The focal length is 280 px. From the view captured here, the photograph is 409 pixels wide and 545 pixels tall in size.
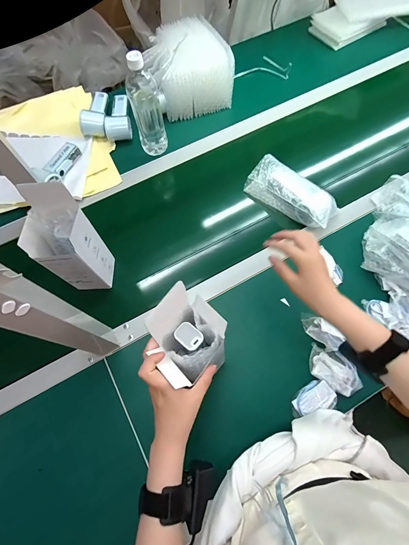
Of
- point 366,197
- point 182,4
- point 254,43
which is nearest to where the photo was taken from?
point 366,197

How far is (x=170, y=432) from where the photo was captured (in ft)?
1.12

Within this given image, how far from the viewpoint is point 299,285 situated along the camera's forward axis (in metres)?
0.41

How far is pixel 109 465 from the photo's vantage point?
0.56 meters

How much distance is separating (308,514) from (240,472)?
13.5 cm

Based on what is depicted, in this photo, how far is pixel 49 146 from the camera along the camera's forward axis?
696 millimetres

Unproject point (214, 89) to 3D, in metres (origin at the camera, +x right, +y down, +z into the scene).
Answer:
(0.024, -0.460, 0.714)

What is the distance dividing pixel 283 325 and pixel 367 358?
20.6 centimetres

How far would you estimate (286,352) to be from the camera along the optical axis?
563 mm

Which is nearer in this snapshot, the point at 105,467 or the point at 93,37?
the point at 105,467

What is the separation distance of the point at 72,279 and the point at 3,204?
1.032 feet

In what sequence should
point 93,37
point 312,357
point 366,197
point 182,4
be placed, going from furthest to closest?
1. point 182,4
2. point 93,37
3. point 366,197
4. point 312,357

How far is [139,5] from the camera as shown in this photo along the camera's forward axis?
1.32 m

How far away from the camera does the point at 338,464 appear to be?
367 millimetres

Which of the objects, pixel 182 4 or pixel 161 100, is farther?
pixel 182 4

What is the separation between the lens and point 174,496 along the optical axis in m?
0.32

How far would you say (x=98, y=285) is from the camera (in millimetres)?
573

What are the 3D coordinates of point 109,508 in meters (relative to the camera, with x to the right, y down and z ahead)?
(-0.175, 0.434, 0.521)

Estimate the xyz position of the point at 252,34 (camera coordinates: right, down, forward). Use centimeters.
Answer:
(15.7, -77.9, 92.9)

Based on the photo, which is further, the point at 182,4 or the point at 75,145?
the point at 182,4

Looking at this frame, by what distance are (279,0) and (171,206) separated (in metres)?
0.69

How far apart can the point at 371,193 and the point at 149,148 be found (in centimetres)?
54.4

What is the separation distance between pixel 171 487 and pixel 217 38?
89.8cm
